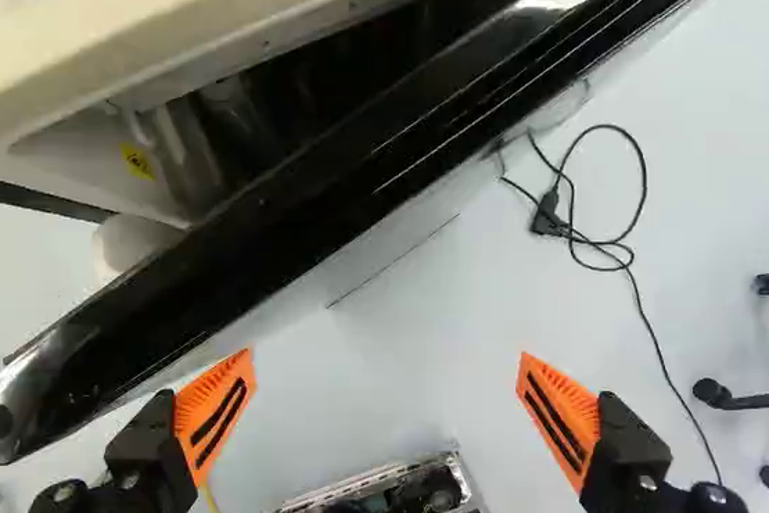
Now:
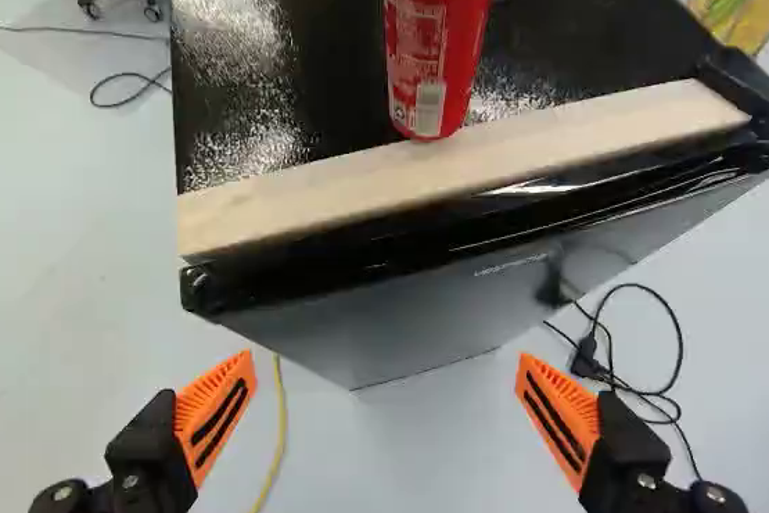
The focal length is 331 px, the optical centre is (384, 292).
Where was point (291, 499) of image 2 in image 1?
[268, 380]
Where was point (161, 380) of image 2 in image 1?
hidden
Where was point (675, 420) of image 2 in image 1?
[627, 265]
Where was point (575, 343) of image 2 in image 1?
[536, 199]
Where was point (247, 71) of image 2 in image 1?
out of view
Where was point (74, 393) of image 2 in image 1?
[18, 319]
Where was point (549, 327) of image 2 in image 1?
[508, 184]
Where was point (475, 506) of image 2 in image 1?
[437, 362]
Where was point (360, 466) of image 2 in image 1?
[328, 344]
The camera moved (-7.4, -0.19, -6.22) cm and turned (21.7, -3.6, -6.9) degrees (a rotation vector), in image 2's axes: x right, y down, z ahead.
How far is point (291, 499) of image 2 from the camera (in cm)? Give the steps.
In image 1: (268, 380)
Lens distortion: small
Without the rotation = (268, 380) rotated by (-21.7, 3.6, 6.9) degrees = (252, 516)
Disparity in x = 252 - 291 = -39 px
Pixels from centre = 252 - 384 = -132 px
Depth = (focal length · move right - pixels from centre · move ahead) / disparity = (331 · (-7.4) - (-132) · (-6.22)) / (-39) = (-2449.4 - 821.04) / (-39) = -3270.44 / (-39) = 83.9 cm
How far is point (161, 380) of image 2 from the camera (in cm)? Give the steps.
In image 1: hidden, so can't triangulate
Depth ≈ 94.8 cm
